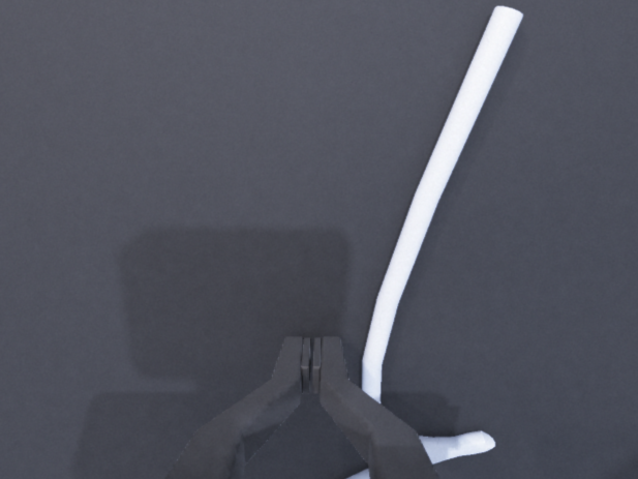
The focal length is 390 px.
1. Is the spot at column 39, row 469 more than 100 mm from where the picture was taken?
Yes.
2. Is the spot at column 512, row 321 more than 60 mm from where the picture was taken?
Yes.
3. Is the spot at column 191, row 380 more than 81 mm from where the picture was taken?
Yes.
